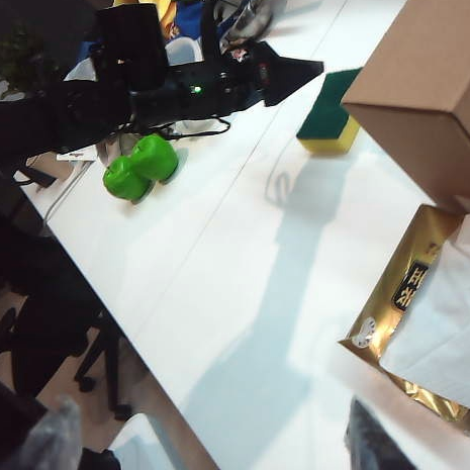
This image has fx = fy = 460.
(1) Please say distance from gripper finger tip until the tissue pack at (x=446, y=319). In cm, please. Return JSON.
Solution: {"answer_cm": 25.1}
